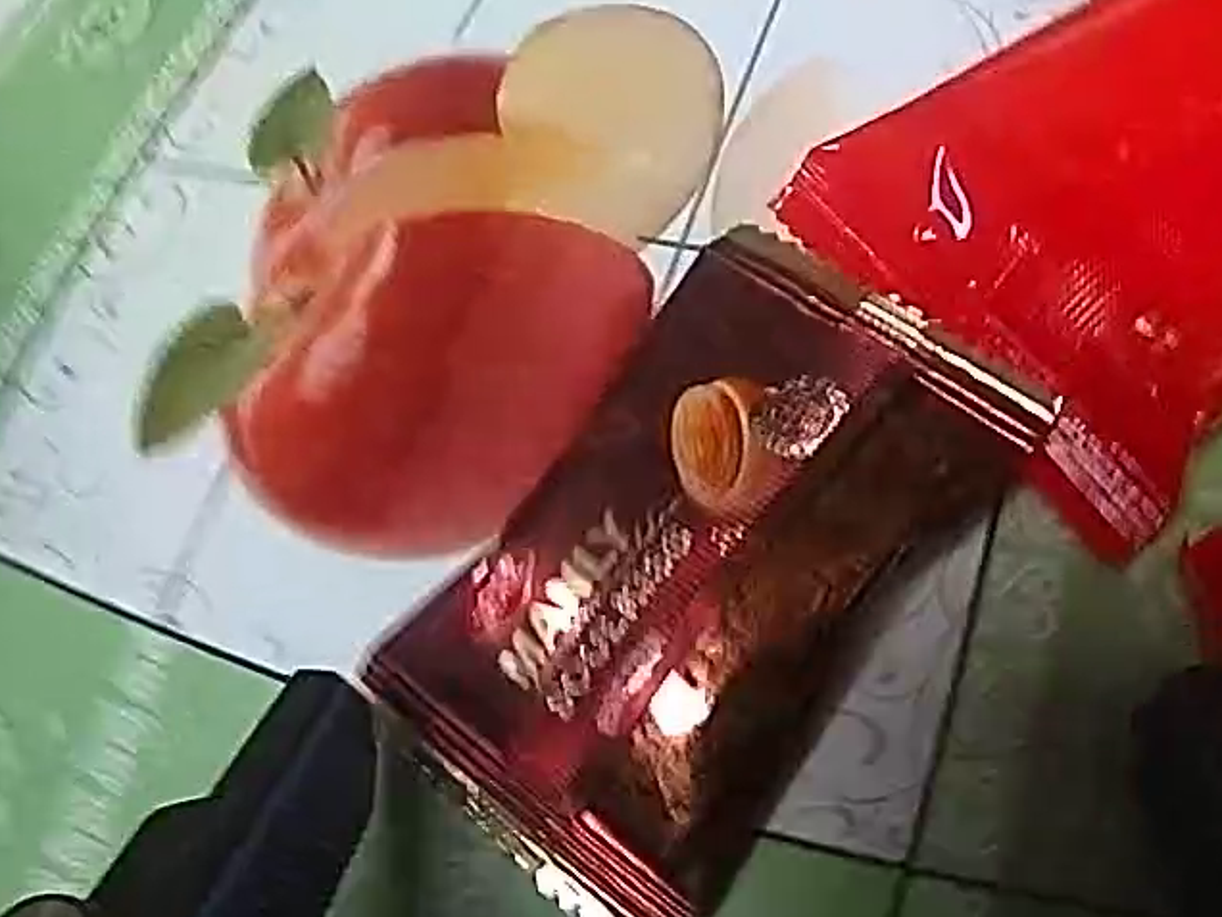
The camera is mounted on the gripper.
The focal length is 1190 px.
Give me the width of the dark brown snack packet, please.
=> 1.5 inches, roughly.
how long the dark brown snack packet in real life
=> 2.9 inches, roughly.
How far off is the dark brown snack packet from whoever took this picture?
=> Roughly 4.7 inches from the viewpoint.
